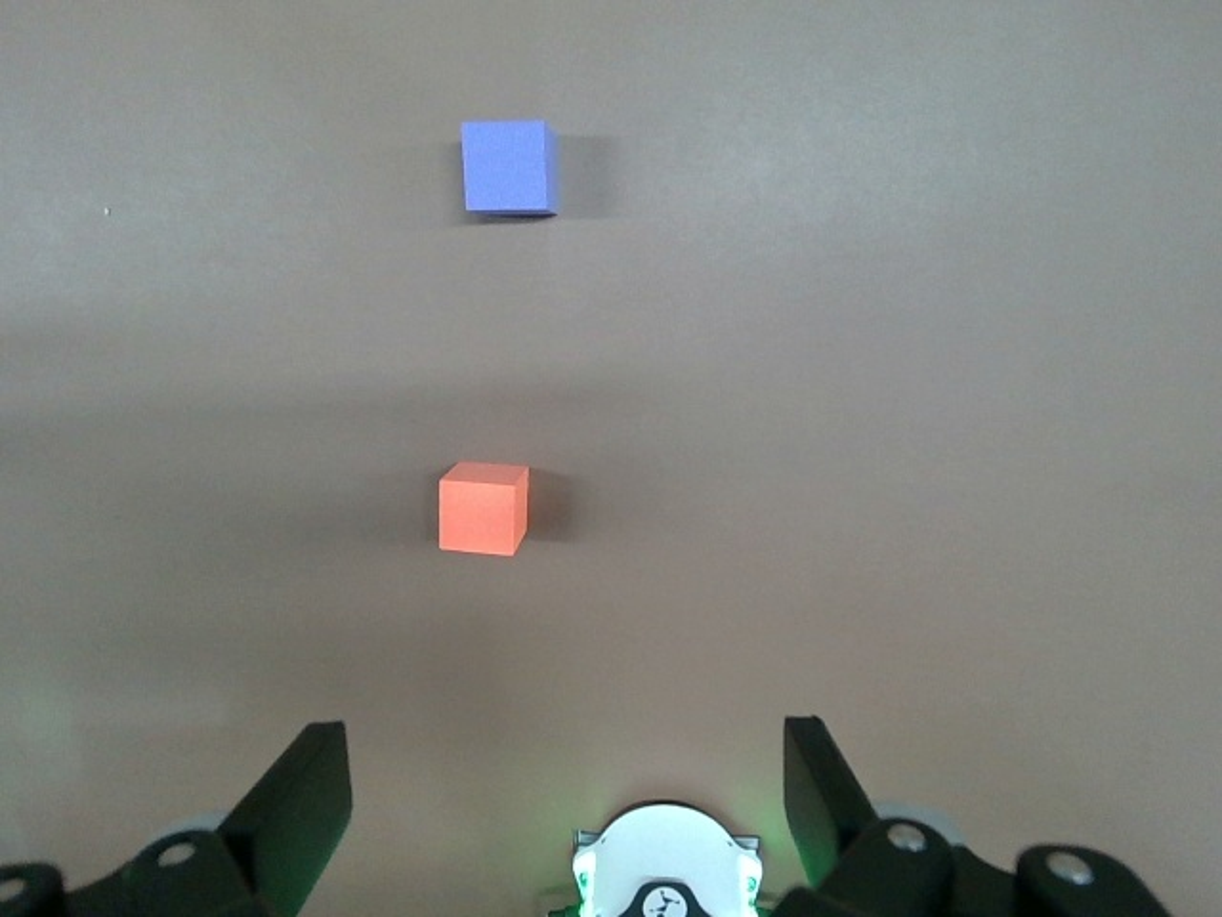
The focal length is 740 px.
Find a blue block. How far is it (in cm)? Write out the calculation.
Location: (510, 180)
Edge pixels: (510, 121), (510, 214)
Apparent size = 214 − 121 = 93 px
Physical size ≈ 6.4 cm
Distance from the camera = focal length × physical size / apparent size = 740 × 6.4 / 93 = 50.9 cm
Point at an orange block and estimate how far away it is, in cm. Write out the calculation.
Location: (482, 497)
Edge pixels: (480, 552), (485, 462)
Apparent size = √((485 − 480)² + (552 − 462)²) = 90 px
Physical size ≈ 7.9 cm
Distance from the camera = focal length × physical size / apparent size = 740 × 7.9 / 90 = 65.0 cm
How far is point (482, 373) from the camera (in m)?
0.632
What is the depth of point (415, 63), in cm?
56.9
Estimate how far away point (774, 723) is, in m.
0.704
